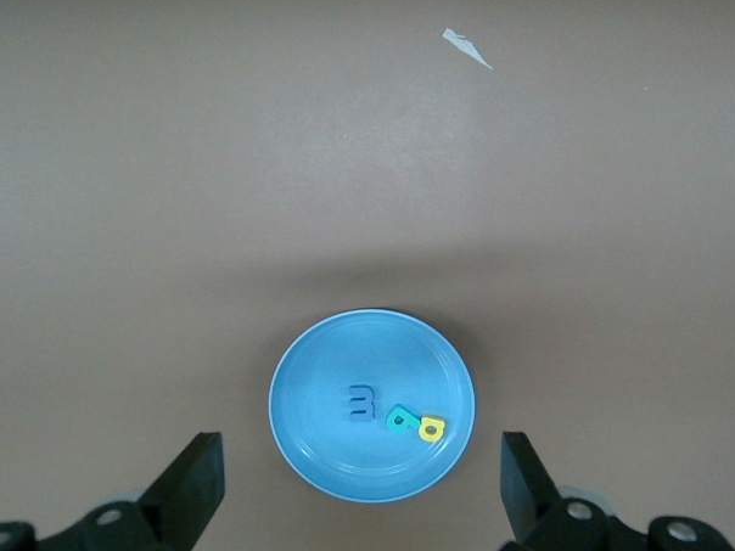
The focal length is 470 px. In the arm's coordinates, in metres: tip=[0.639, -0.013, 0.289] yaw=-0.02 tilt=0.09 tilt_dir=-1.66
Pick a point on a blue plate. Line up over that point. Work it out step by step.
Blue plate: at (371, 404)
Where the gripper would land: (384, 275)
Offset right in the image ≈ -0.014 m
Offset up in the image ≈ -0.127 m
Image right, in the arm's axes = (cos(yaw), sin(yaw)) = (cos(-0.02), sin(-0.02)) = (1.000, -0.020)
Image up, in the arm's axes = (-sin(yaw), cos(yaw)) = (0.020, 1.000)
Move = offset right * image right + offset up * image up = -0.014 * (1.000, -0.020) + (-0.127) * (0.020, 1.000) = (-0.017, -0.127) m
Target = tip + move = (0.639, -0.013) + (-0.017, -0.127) = (0.622, -0.140) m
Distance to move = sqrt((-0.017)^2 + (-0.127)^2) = 0.128 m
Lined up before moving (within 0.02 m)? 0.128 >= 0.02, so no
